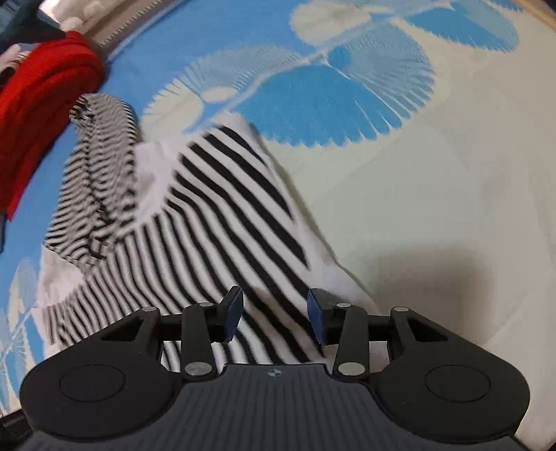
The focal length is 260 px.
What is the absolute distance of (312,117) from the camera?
247mm

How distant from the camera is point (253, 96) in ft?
0.93

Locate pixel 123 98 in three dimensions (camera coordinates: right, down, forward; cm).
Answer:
(-30.4, -27.0, 41.1)

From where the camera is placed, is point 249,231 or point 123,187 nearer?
point 249,231

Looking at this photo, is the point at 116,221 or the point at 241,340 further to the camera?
the point at 116,221

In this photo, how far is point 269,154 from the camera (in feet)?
0.82

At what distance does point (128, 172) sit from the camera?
0.979 ft

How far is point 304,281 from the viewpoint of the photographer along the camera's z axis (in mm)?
201

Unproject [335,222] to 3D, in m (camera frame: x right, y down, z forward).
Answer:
(0.050, -0.008, 0.208)

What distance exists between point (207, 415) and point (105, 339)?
0.05m

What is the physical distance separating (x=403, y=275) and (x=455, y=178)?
10.0 cm

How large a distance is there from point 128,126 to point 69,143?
0.31m

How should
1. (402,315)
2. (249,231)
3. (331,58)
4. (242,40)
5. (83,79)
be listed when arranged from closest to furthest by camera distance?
(402,315)
(249,231)
(331,58)
(242,40)
(83,79)

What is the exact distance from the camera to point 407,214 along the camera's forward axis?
0.19 meters

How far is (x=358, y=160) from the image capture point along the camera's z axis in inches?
8.55

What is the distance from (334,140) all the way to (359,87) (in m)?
0.08

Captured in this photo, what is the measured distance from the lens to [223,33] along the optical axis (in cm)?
37.0

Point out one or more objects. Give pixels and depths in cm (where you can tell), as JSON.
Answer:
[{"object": "garment", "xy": [215, 222], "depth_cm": 24.4}, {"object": "folded red blanket", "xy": [38, 103]}]
